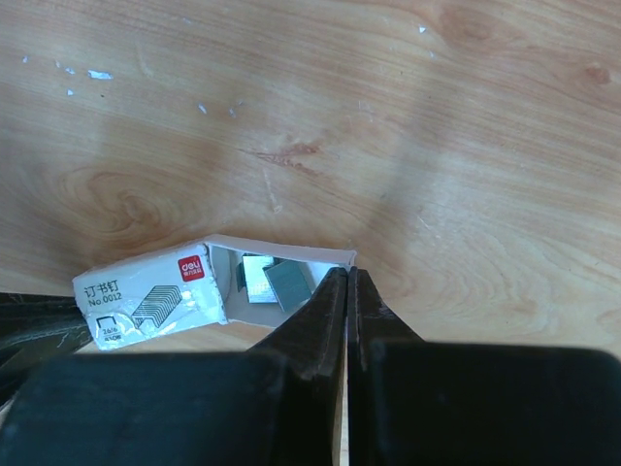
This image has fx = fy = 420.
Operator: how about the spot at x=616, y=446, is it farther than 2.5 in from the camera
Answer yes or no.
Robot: no
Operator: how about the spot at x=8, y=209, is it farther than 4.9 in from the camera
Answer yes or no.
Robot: yes
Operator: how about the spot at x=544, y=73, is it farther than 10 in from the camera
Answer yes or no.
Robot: no
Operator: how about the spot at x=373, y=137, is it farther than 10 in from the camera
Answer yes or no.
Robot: no
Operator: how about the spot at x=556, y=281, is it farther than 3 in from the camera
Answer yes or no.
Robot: yes
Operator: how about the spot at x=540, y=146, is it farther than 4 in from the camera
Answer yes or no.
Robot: yes
